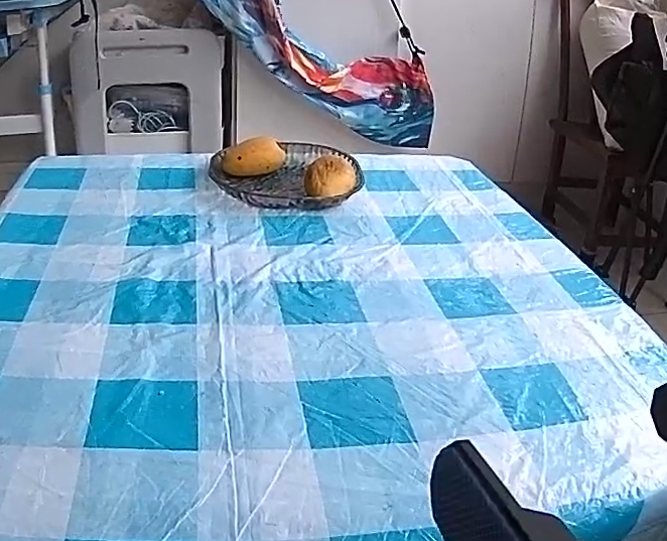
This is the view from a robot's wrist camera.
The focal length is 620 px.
Does pixel (x=61, y=165) fall at a range of less than 30 cm from the camera?
=> No.
Let me know whether pixel (x=421, y=393) is farther from the camera than 60 cm.
=> No.
Tell me the distance from the camera to pixel (x=404, y=119). Tell me briefly.
=> The z-distance from the camera to pixel (x=404, y=119) is 145.0 cm.
Between pixel (x=78, y=506) and pixel (x=505, y=45), which is further from where the shot was taken? Answer in a sentence.
=> In this photo, of pixel (x=505, y=45) and pixel (x=78, y=506), the more distant one is pixel (x=505, y=45).
Which one is more in the foreground, pixel (x=193, y=505) or pixel (x=657, y=225)? Tell me briefly.
=> Depth-wise, of pixel (x=193, y=505) and pixel (x=657, y=225), the nearer is pixel (x=193, y=505).
Measure how far pixel (x=193, y=505) and pixel (x=61, y=165) are from each other. Answer in a sentence.
=> The direct distance between pixel (x=193, y=505) and pixel (x=61, y=165) works out to 44.7 cm.
Measure how far pixel (x=505, y=45) and pixel (x=78, y=506) are from each other. Answer in a sentence.
=> Measured point to point, pixel (x=505, y=45) and pixel (x=78, y=506) are 154.0 cm apart.
